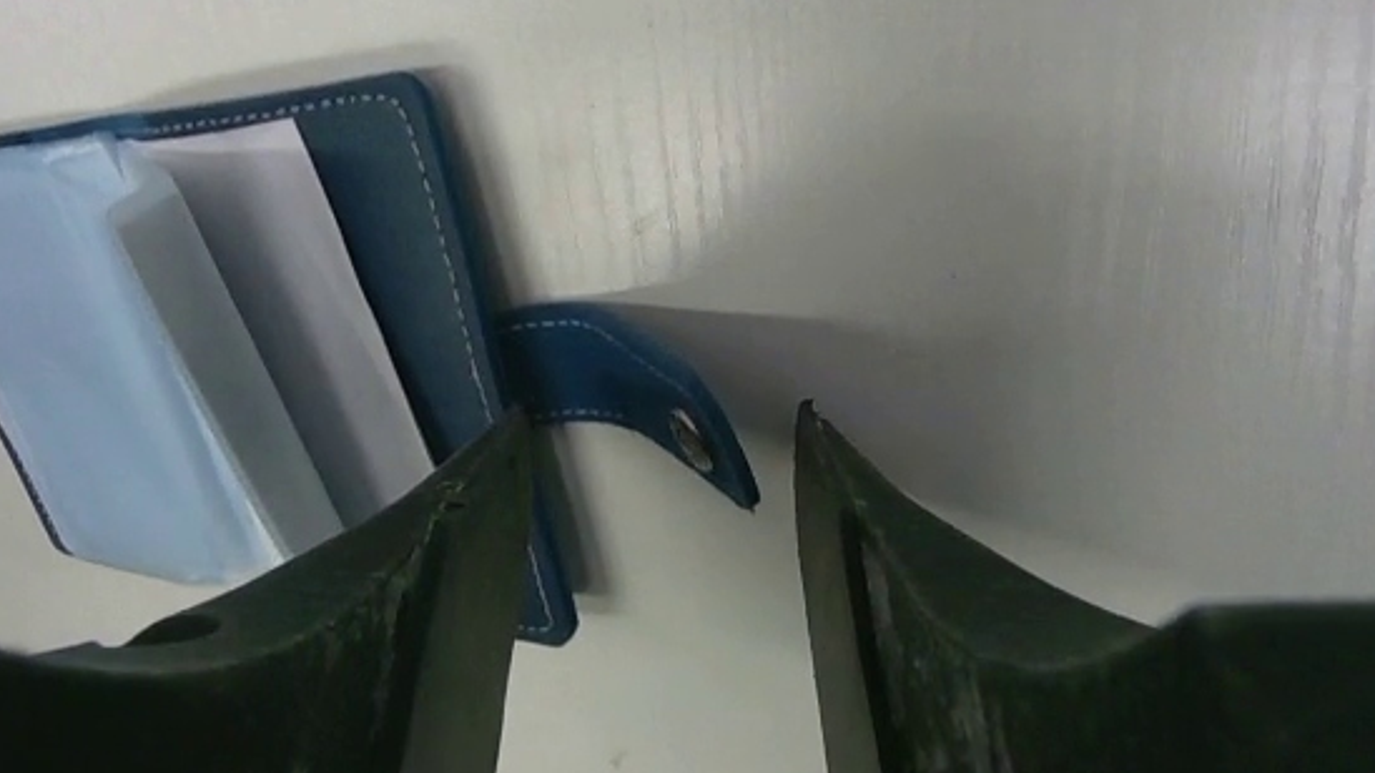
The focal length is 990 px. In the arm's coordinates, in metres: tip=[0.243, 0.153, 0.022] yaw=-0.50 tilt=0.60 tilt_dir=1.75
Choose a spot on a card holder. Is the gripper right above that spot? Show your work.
Card holder: pixel (470, 360)
Spot straight below the gripper: (666, 438)
Gap right in the image ≈ -0.033 m
Gap up in the image ≈ 0.008 m
Image right, in the arm's axes = (cos(yaw), sin(yaw)) = (cos(-0.50), sin(-0.50)) = (0.878, -0.479)
Image up, in the arm's axes = (-sin(yaw), cos(yaw)) = (0.479, 0.878)
Move = gap right × image right + gap up × image up = -0.033 × (0.878, -0.479) + 0.008 × (0.479, 0.878) = (-0.025, 0.023) m
Target = tip + move = (0.243, 0.153) + (-0.025, 0.023) = (0.218, 0.176) m
Distance to move = √((-0.025)² + 0.023²) = 0.034 m
Lined up (within 0.02 m)? 0.034 ≥ 0.02, so no
